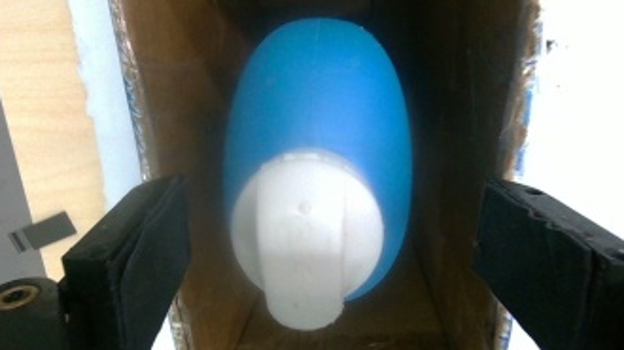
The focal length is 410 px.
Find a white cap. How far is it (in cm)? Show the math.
Position in the image: (307, 224)
Endpoints: (265, 165), (348, 294)
Size in the image = √((348 − 265)² + (294 − 165)²) = 153 px
Real size ≈ 3.2 cm
Distance = focal length × real size ÷ size in the image = 410 × 3.2 ÷ 153 = 8.6 cm
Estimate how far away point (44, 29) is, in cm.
29.2
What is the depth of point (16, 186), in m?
1.05
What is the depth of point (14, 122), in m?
0.32
